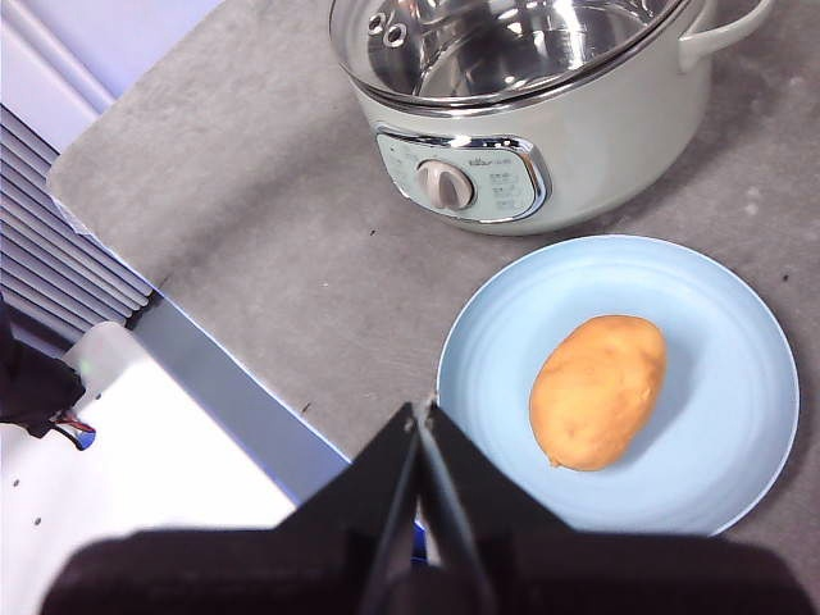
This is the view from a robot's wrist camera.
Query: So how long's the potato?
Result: Taking its longest dimension, the potato measures about 9.2 centimeters.
